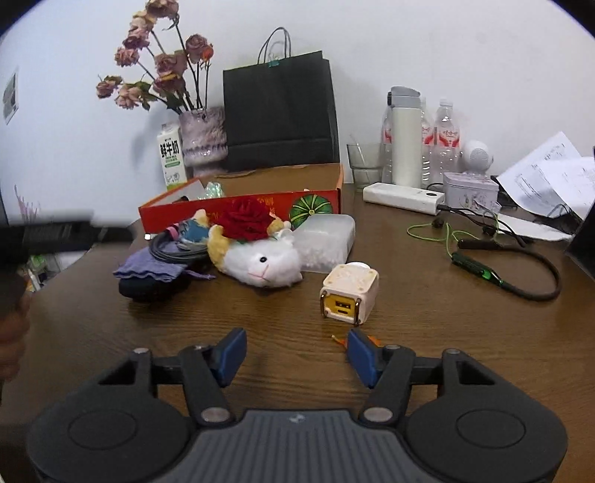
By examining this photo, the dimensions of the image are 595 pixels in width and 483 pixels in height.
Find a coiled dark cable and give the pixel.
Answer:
(175, 251)

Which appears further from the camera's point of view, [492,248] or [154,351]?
[492,248]

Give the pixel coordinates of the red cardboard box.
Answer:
(180, 214)

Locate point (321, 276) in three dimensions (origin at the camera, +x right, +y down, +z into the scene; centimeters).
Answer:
(2.5, 1.0, 30.3)

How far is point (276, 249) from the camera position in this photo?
272 mm

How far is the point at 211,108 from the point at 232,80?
93 millimetres

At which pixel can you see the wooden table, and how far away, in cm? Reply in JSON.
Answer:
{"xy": [428, 334], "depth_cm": 20.7}

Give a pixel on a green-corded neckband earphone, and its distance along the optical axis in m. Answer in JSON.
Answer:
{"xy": [472, 265], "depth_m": 0.271}

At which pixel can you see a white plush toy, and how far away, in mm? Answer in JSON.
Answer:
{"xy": [266, 266], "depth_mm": 260}

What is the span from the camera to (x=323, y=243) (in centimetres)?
29.8

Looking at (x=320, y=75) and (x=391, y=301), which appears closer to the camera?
(x=391, y=301)

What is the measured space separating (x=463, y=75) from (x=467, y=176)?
1.006 ft

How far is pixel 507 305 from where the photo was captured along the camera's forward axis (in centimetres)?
21.9

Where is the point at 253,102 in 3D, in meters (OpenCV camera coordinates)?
(-0.105, -0.381, 0.552)

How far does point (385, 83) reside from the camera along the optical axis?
1.781 ft

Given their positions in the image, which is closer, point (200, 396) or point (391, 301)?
point (200, 396)

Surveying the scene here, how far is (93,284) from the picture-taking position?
346 mm

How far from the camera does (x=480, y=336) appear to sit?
0.637 feet

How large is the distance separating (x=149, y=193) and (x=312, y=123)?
2.188 feet

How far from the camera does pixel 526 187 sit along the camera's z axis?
18.83 inches

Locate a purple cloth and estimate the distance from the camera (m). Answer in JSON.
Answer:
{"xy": [149, 269], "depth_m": 0.279}

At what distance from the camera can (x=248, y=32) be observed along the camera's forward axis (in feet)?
1.76

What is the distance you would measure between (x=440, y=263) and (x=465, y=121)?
0.49m
